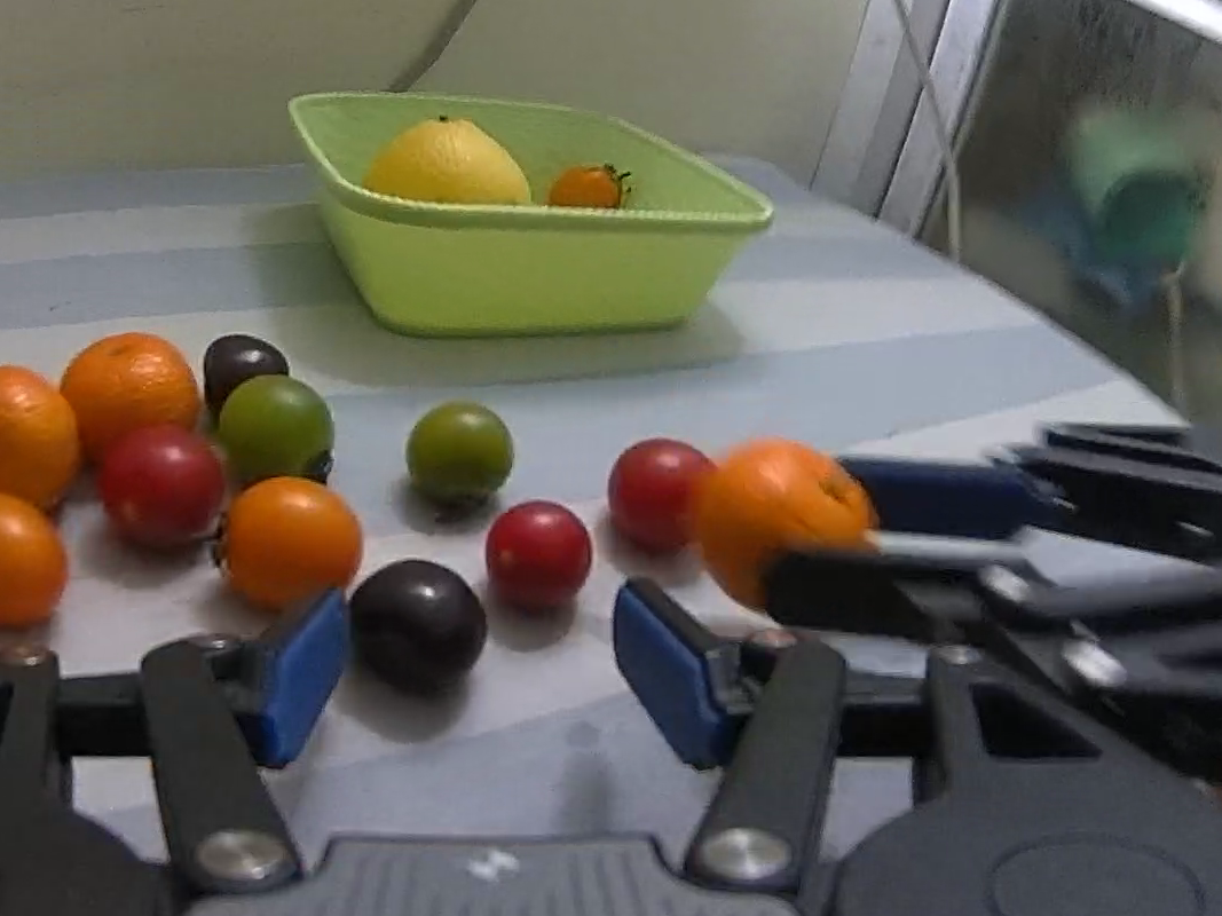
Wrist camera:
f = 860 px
Which side should I shove the dark plum from, left or right, so it slides out of the frame across the more distant side edge?

left

If you faced the camera, which of your ears, right or left, would be farther from the dark plum?

left

When rendering a z-buffer whose values increase with distance from the camera, which has the larger value, the lemon or the dark plum?

the lemon

If a printer prints this photo starting from its bottom edge, which of the lemon or the dark plum gets printed first?

the dark plum

